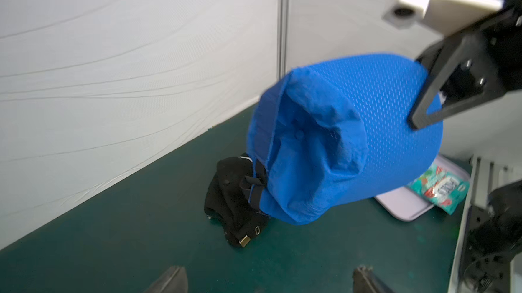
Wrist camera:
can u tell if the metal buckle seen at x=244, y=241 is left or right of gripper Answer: left
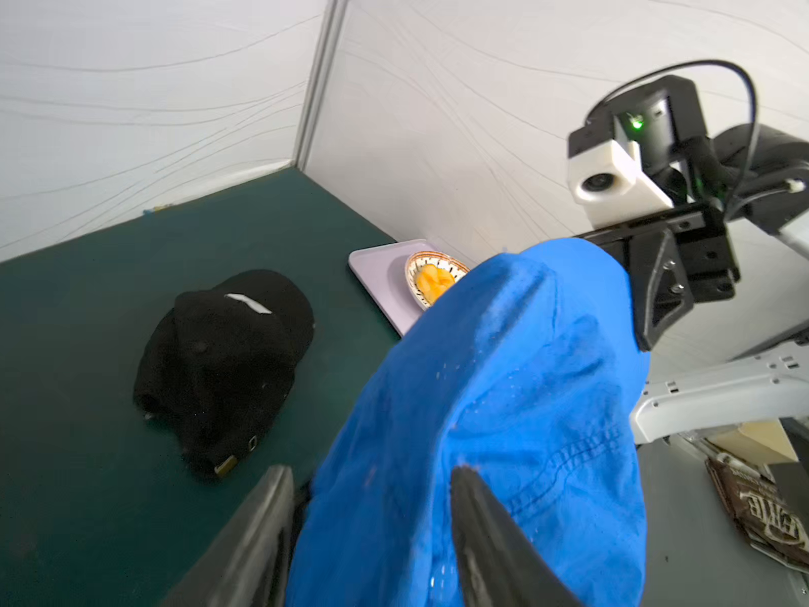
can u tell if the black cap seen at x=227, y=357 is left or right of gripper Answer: left
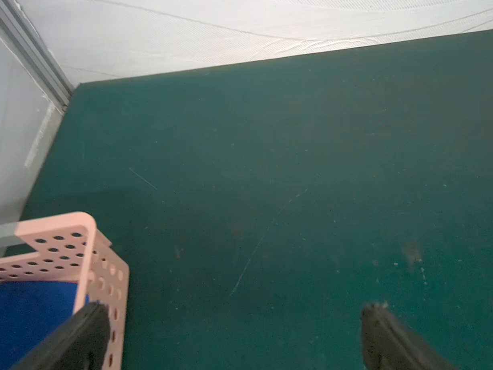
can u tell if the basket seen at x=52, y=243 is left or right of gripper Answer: left
